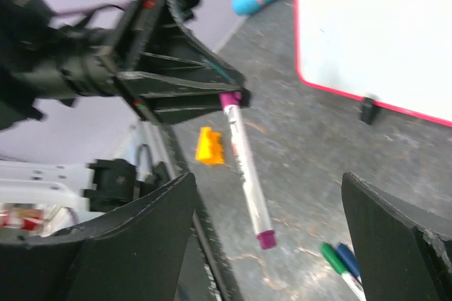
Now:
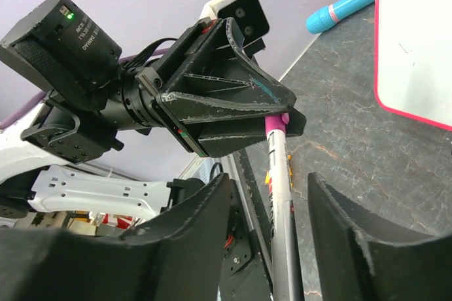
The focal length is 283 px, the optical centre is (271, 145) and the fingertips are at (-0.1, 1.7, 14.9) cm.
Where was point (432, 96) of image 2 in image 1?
[342, 71]
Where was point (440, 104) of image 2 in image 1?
[350, 77]
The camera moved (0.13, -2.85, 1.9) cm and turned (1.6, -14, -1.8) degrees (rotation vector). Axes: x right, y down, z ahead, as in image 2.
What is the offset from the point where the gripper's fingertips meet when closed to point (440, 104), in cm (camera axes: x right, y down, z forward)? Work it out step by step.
Match in image 1: (350, 77)
Lens distortion: small
With the camera's turn undone = (350, 77) rotated by (-1.6, 14, 1.8) degrees = (433, 82)
Disparity in y = 82 - 104 = -22 px
Pixels from centre = 82 - 145 = -63 px
Depth = (focal length * move down - pixels from centre * move ahead) / disparity = (283 * (-2.85) - (-63) * 1.9) / (-22) = (-806.55 - (-119.7)) / (-22) = -686.85 / (-22) = 31.2 cm
Right of the camera ≈ 18.8 cm
Down from the camera ≈ -4.6 cm
From the fingertips = (right, down, depth) - fingertips = (18.8, -4.6, 31.2) - (-0.1, 1.7, 14.9) = (18.9, -6.3, 16.3) cm
Between the fingers? no
